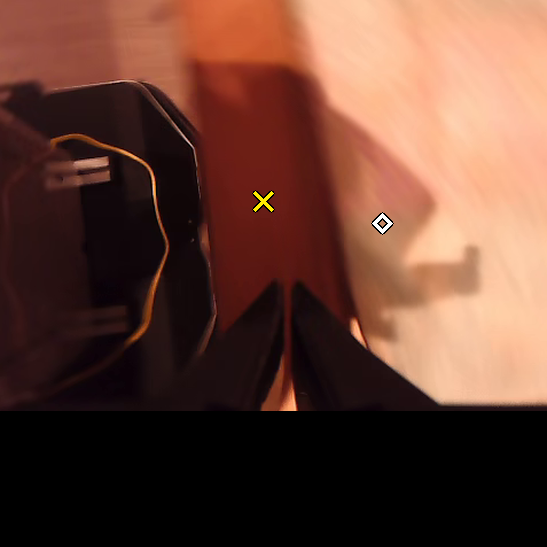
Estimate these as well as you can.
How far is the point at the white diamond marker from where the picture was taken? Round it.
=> That's 9 in.
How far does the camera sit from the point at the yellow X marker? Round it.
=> 9 in, roughly.
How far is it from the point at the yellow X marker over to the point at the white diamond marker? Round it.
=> Around 2 in.
